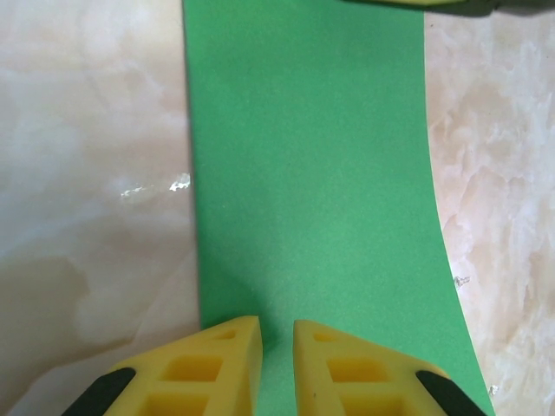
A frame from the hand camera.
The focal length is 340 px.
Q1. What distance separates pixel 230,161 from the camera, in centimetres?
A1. 8.8

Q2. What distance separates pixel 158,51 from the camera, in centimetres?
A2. 7.7

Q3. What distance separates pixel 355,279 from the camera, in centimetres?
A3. 11.5

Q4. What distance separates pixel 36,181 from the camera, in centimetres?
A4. 6.5

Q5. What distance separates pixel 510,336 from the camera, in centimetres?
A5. 18.2

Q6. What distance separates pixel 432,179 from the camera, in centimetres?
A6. 13.7

